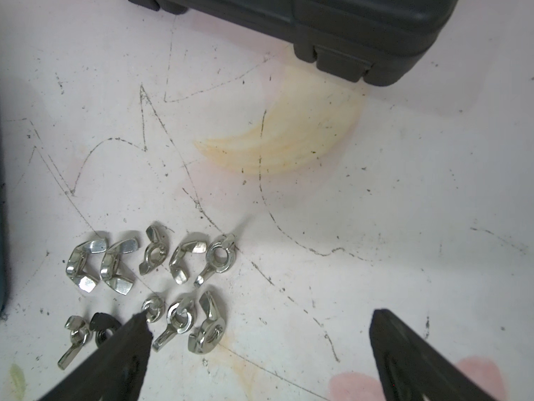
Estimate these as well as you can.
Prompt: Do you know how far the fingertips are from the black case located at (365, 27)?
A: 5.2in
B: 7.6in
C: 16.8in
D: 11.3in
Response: A: 5.2in

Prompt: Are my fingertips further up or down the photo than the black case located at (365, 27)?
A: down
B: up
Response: A: down

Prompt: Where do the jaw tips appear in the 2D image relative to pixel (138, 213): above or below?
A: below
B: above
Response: A: below

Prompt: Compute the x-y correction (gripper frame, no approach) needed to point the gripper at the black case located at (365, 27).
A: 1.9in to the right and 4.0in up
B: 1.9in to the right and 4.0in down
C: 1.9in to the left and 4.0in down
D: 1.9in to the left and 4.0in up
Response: A: 1.9in to the right and 4.0in up

